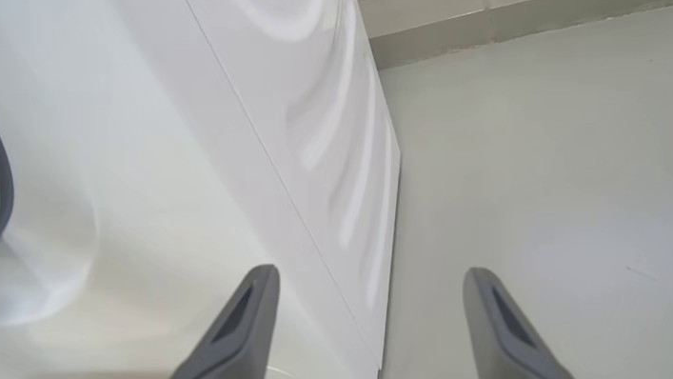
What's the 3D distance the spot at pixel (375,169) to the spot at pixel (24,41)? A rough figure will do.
41 cm
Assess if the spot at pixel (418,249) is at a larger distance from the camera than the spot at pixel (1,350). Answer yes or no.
yes
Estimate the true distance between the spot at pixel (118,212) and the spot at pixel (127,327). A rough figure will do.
15 cm
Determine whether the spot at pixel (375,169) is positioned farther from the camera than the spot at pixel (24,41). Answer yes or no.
yes
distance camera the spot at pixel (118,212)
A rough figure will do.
30 cm
